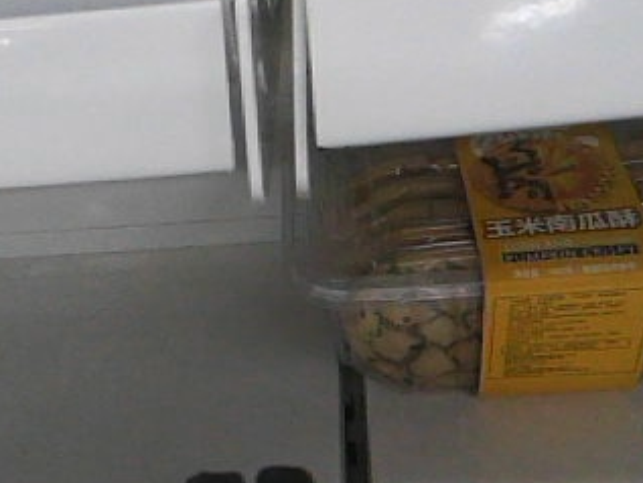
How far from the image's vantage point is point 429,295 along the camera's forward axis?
0.434m

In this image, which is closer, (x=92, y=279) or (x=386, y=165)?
(x=386, y=165)

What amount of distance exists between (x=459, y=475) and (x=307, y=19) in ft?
1.111

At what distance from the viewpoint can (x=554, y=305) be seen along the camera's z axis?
1.429 ft

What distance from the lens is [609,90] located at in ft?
0.508

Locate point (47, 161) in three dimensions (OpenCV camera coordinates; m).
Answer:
(-0.048, -0.014, 0.173)

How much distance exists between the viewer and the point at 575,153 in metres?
0.493

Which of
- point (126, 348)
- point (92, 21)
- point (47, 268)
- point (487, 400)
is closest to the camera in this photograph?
point (92, 21)

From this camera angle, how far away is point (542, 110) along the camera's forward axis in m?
0.156

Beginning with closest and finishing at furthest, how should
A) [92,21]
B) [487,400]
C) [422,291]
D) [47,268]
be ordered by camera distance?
[92,21], [422,291], [487,400], [47,268]

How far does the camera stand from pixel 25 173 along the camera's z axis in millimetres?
174

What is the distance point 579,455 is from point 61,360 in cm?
27.6

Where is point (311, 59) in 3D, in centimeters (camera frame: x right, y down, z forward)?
(-0.2, -2.8, 15.7)

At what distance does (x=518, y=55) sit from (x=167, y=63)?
0.185 ft

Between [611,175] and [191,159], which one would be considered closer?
[191,159]

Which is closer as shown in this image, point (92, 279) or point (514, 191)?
point (514, 191)

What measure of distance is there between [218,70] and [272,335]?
0.392 meters

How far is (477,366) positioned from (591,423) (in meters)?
0.057

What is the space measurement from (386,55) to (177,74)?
0.036 metres

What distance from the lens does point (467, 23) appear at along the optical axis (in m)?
0.153

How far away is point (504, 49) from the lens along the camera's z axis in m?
0.154

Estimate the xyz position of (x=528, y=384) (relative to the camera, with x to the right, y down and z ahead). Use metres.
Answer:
(0.097, 0.068, 0.479)

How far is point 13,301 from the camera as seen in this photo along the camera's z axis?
0.594m
